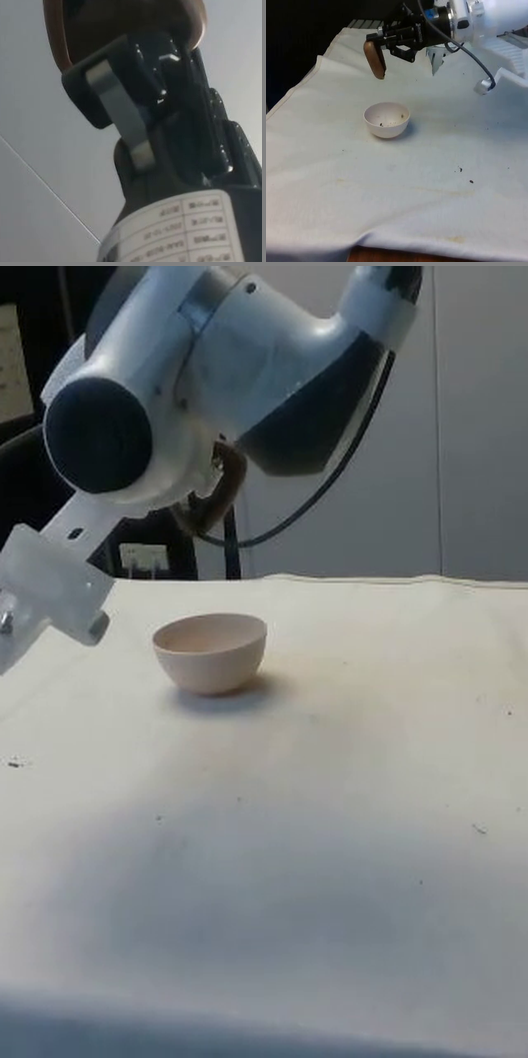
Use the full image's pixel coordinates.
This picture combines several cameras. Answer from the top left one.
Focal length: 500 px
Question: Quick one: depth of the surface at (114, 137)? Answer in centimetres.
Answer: 131.7 centimetres

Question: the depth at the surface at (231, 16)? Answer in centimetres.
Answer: 123.4 centimetres

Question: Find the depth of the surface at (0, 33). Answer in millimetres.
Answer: 1158 millimetres

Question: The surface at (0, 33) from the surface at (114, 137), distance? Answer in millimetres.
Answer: 395 millimetres

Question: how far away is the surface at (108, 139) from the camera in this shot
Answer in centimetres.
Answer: 131.9 centimetres

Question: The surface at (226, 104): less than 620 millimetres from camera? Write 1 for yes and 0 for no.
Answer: 0

